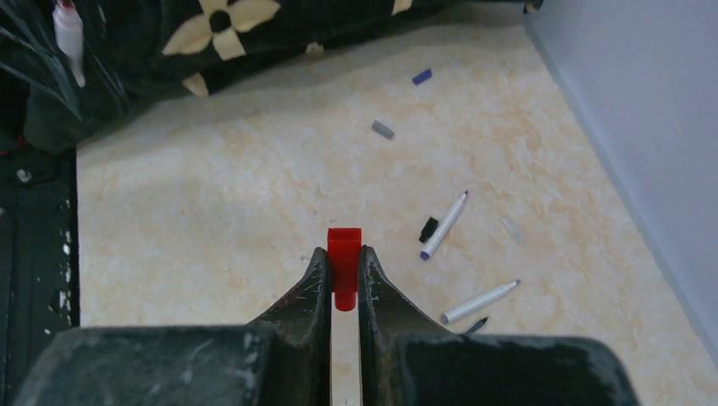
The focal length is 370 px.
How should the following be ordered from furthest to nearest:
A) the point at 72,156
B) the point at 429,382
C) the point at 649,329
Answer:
the point at 72,156
the point at 649,329
the point at 429,382

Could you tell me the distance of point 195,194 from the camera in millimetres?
477

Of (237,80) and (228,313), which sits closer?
(228,313)

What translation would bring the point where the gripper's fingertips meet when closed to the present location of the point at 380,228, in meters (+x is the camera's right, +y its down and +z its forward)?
(0.031, 0.009, 0.323)

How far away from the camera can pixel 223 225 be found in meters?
0.46

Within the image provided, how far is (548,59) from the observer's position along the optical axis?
58.4 centimetres

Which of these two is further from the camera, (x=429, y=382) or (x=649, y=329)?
(x=649, y=329)

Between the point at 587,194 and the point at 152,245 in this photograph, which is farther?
the point at 587,194

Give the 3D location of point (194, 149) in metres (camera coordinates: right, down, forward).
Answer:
(-0.226, -0.077, 0.500)

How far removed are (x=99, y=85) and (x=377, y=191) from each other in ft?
1.18

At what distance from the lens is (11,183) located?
46.0 centimetres

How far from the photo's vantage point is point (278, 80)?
0.55m

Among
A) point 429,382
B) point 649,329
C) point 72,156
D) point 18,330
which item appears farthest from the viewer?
point 72,156

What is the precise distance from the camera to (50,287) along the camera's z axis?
42.5cm

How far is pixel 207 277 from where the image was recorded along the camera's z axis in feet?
1.45

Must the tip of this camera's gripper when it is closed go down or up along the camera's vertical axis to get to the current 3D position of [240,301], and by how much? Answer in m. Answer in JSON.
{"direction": "down", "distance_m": 0.093}

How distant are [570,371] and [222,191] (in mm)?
491

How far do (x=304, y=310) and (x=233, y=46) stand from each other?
0.45 metres

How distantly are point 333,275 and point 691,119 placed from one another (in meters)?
0.51

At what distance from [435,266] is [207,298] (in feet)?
0.92

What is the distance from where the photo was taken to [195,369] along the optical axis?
0.03 meters

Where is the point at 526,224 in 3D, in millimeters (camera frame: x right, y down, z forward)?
(221, 25, 483)

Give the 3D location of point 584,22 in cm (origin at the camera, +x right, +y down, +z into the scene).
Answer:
(32.6, -26.5, 52.3)

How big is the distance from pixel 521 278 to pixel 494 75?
314 mm

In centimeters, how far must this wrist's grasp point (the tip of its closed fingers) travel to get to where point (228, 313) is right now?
33.3

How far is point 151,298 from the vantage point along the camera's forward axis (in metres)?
0.43

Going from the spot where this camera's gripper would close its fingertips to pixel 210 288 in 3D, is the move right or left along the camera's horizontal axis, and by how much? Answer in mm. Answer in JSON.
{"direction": "left", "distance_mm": 174}
